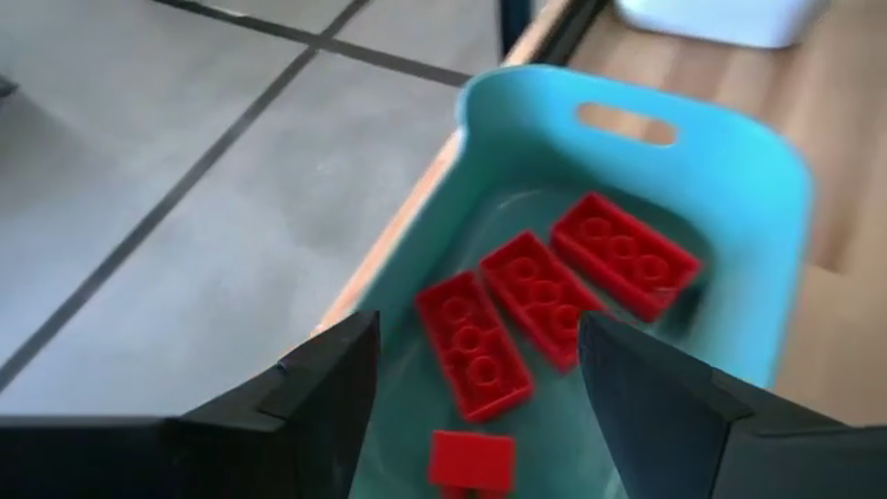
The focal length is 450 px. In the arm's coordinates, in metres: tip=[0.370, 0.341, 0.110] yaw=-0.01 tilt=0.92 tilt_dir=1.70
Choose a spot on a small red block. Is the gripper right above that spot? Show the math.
Small red block: pixel (471, 459)
Spot straight below the gripper: (516, 423)
Error right in the picture ≈ -0.017 m
Error up in the picture ≈ -0.018 m
Picture right, in the arm's axes = (cos(yaw), sin(yaw)) = (cos(-0.01), sin(-0.01)) = (1.000, -0.010)
Picture up, in the arm's axes = (-sin(yaw), cos(yaw)) = (0.010, 1.000)
Move = error right × picture right + error up × picture up = -0.017 × (1.000, -0.010) + (-0.018) × (0.010, 1.000) = (-0.017, -0.018) m
Target = tip + move = (0.370, 0.341) + (-0.017, -0.018) = (0.353, 0.323) m
Length of the move = √((-0.017)² + (-0.018)²) = 0.025 m
Lined up (within 0.02 m)? 0.025 ≥ 0.02, so no
